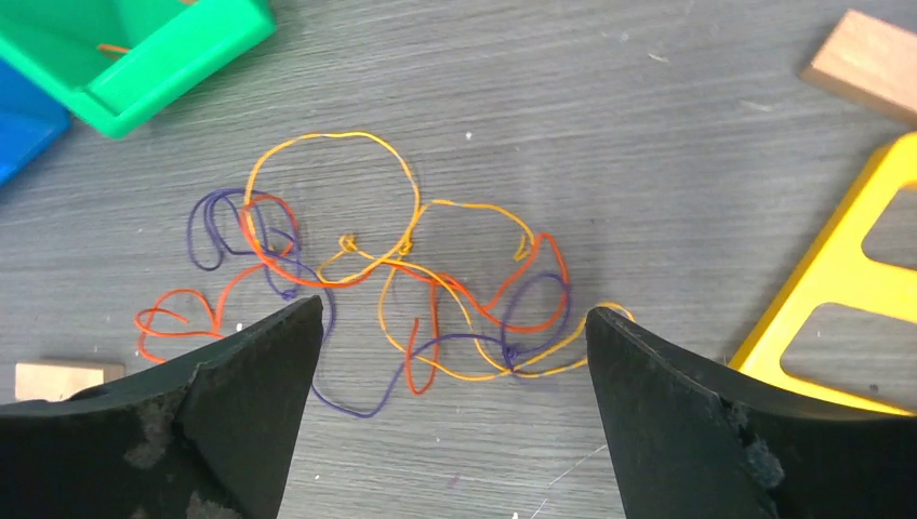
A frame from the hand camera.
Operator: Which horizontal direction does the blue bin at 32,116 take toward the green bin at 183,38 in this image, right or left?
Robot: Right.
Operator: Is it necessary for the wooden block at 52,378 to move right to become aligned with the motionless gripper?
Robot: Yep.
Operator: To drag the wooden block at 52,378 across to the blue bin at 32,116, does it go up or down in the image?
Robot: Up.
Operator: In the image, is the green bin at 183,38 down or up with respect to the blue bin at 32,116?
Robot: Up.
